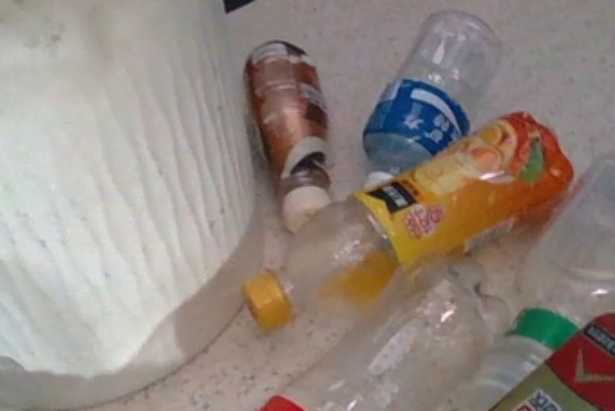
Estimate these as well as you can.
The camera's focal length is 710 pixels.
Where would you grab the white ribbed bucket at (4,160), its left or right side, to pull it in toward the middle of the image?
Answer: right
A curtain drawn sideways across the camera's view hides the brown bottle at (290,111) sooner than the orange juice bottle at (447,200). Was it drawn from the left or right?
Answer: left
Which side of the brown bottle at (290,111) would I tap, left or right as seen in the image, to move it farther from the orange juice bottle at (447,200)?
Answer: right
